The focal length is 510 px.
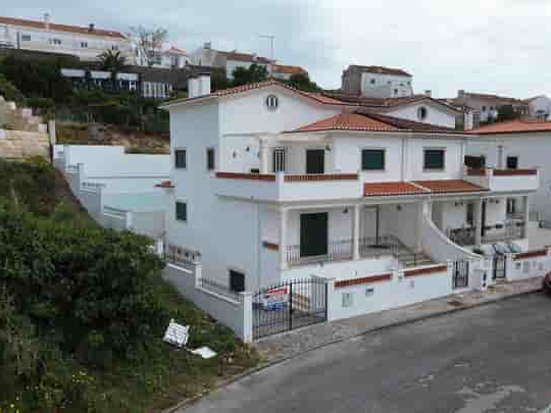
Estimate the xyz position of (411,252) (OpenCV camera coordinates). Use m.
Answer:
(5.70, 1.92, 21.42)

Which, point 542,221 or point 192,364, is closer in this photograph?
point 192,364

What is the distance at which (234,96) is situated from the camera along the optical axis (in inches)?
784

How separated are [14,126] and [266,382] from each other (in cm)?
2071

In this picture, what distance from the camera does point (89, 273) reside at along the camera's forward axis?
35.9ft

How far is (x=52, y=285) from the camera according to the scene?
1088cm

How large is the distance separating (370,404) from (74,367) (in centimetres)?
609

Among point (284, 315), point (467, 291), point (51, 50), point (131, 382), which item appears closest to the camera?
point (131, 382)

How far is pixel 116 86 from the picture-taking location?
173ft

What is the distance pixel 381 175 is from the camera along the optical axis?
21468 millimetres

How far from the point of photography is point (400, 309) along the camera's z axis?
16.9m

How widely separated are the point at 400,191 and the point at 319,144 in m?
3.71

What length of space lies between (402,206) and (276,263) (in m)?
7.49

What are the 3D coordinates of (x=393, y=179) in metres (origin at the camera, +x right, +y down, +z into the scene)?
(5.06, -1.14, 21.97)

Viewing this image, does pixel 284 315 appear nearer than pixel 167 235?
Yes

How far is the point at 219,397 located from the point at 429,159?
15.8 meters

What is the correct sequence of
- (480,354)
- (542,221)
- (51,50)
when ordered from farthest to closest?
1. (51,50)
2. (542,221)
3. (480,354)

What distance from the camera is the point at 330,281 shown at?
15359 millimetres

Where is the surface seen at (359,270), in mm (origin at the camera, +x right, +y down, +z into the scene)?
(3119, 2379, 18953)

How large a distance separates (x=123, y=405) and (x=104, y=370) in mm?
1237

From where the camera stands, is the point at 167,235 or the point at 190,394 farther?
the point at 167,235

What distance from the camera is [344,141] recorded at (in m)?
20.2

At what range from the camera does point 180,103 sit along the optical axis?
21.8m
